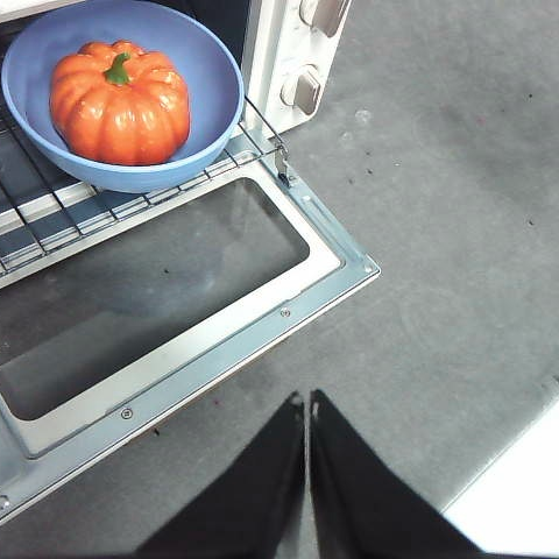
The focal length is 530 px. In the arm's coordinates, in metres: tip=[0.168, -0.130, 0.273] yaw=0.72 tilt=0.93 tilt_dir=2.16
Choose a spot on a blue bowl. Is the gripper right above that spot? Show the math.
Blue bowl: pixel (202, 58)
Going straight down, the gripper lands at: (241, 539)
Offset right in the picture ~ -0.054 m
Offset up in the picture ~ 0.278 m
Picture right, in the arm's axes = (cos(yaw), sin(yaw)) = (cos(0.72), sin(0.72)) = (0.752, 0.659)
Picture up, in the arm's axes = (-sin(yaw), cos(yaw)) = (-0.659, 0.752)
Move = offset right * picture right + offset up * picture up = -0.054 * (0.752, 0.659) + 0.278 * (-0.659, 0.752) = (-0.224, 0.173) m
Goal = tip + move = (0.168, -0.130) + (-0.224, 0.173) = (-0.056, 0.043) m
Distance to move = sqrt((-0.224)**2 + 0.173**2) = 0.283 m
Lined up (within 0.02 m)? 0.283 >= 0.02, so no
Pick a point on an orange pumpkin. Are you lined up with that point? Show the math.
Orange pumpkin: pixel (119, 96)
Going straight down, the gripper lands at: (241, 539)
Offset right in the picture ~ -0.093 m
Offset up in the picture ~ 0.208 m
Picture right, in the arm's axes = (cos(yaw), sin(yaw)) = (cos(0.72), sin(0.72)) = (0.752, 0.659)
Picture up, in the arm's axes = (-sin(yaw), cos(yaw)) = (-0.659, 0.752)
Move = offset right * picture right + offset up * picture up = -0.093 * (0.752, 0.659) + 0.208 * (-0.659, 0.752) = (-0.207, 0.095) m
Goal = tip + move = (0.168, -0.130) + (-0.207, 0.095) = (-0.039, -0.035) m
Distance to move = sqrt((-0.207)**2 + 0.095**2) = 0.228 m
Lined up (within 0.02 m)? 0.228 >= 0.02, so no
